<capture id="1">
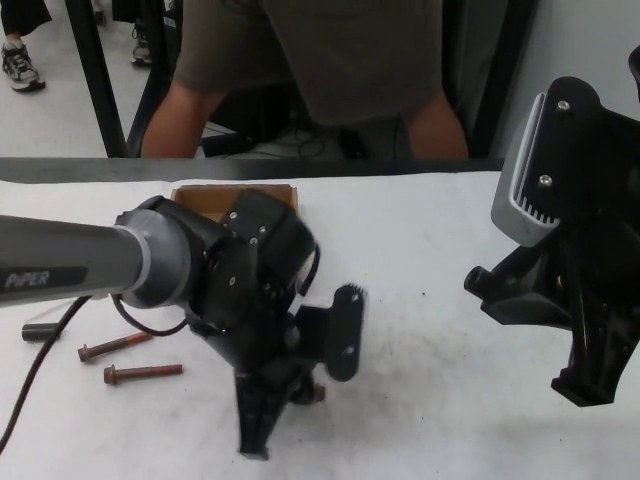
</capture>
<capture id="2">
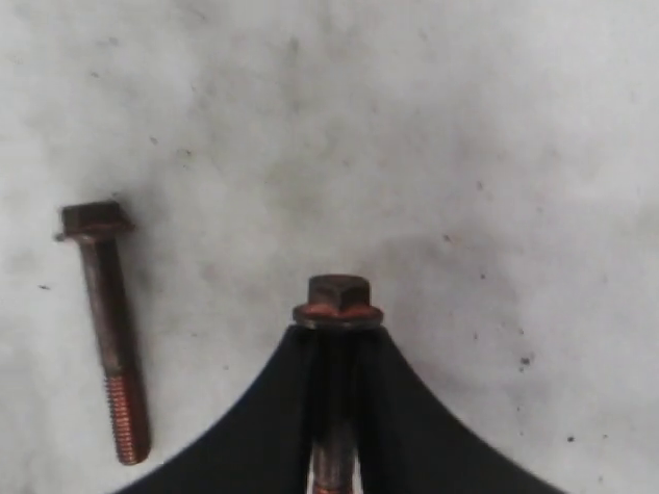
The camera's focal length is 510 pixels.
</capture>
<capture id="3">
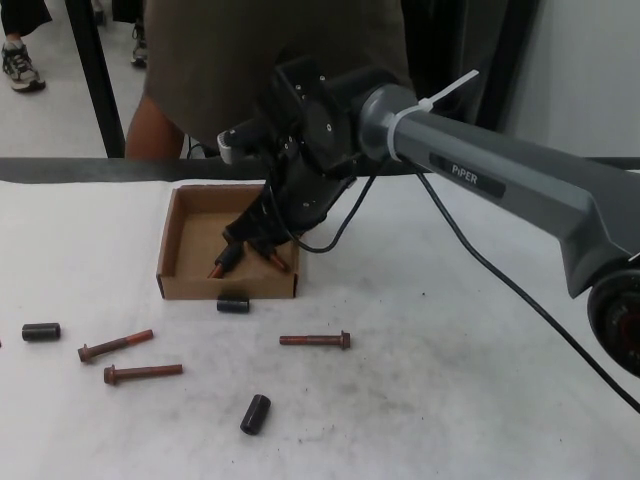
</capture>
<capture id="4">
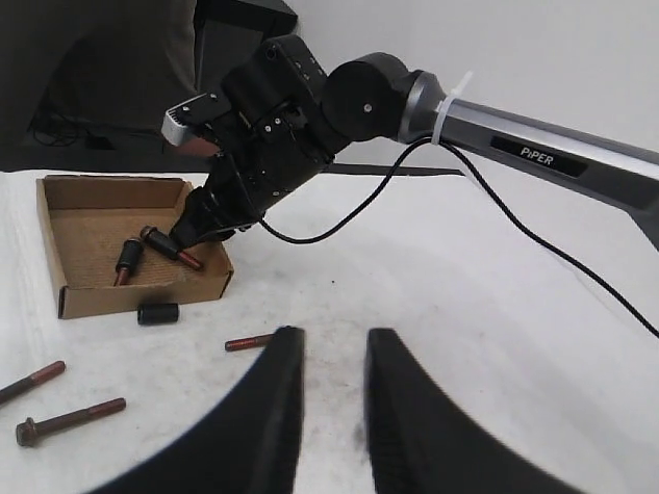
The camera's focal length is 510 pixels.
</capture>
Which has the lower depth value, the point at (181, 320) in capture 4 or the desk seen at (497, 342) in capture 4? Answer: The point at (181, 320) in capture 4.
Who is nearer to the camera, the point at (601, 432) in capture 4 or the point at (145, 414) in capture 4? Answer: The point at (145, 414) in capture 4.
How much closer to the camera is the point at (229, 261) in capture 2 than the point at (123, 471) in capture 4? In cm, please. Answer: 23.0cm.
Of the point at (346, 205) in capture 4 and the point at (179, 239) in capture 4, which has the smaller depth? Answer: The point at (179, 239) in capture 4.
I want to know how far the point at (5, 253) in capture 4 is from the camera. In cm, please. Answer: 47.7cm.
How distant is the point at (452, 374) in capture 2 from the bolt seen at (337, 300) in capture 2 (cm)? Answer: 4.5cm.
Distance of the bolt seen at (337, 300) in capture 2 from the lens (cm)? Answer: 10.8cm.
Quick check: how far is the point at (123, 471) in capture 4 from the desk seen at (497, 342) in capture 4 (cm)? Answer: 44.9cm.
